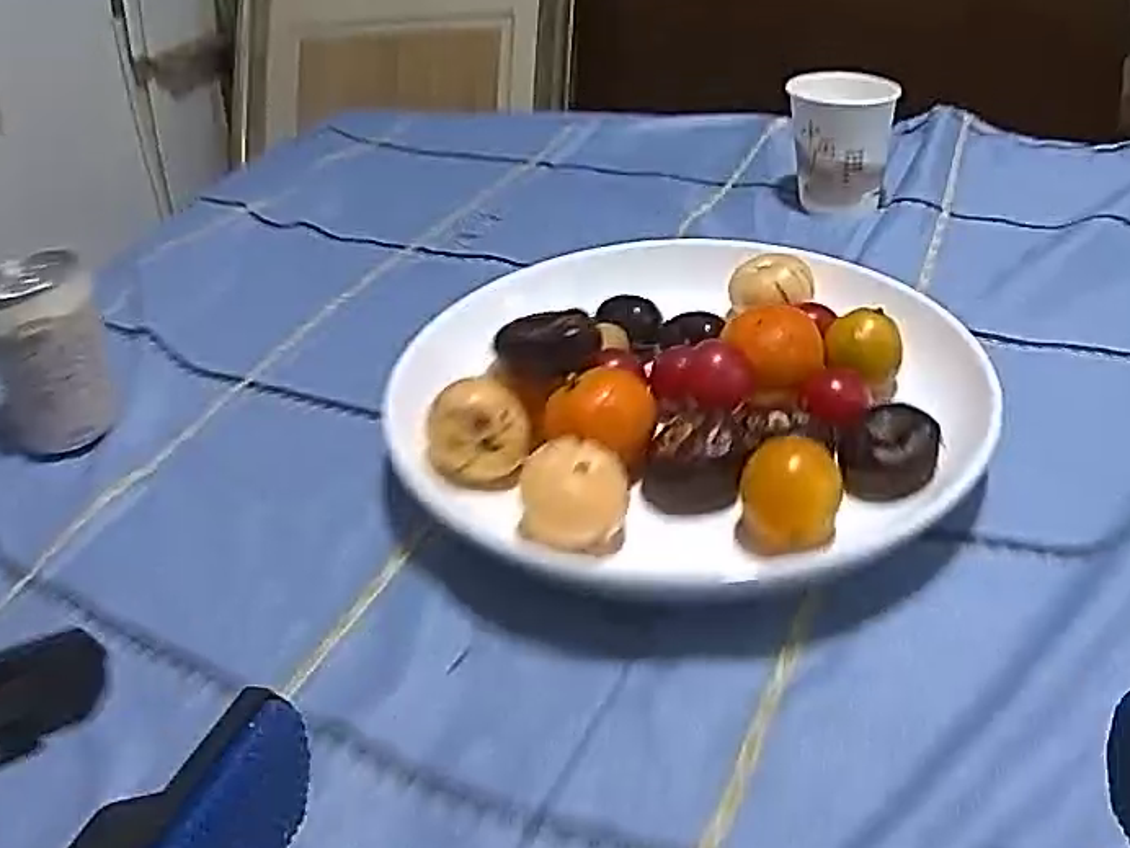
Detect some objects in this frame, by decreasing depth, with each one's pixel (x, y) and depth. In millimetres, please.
white paper cup: [841, 121], 604 mm
pale yellow fruit: [774, 276], 482 mm
white plate: [944, 371], 439 mm
orange fruit: [782, 347], 427 mm
red fruit: [671, 374], 417 mm
red fruit: [830, 397], 413 mm
red fruit: [719, 374], 405 mm
dark brown fruit: [554, 345], 402 mm
orange fruit: [609, 407], 386 mm
dark brown fruit: [894, 451], 385 mm
pale yellow fruit: [479, 432], 379 mm
dark brown fruit: [694, 461], 377 mm
pale yellow fruit: [573, 492], 353 mm
orange fruit: [791, 487], 352 mm

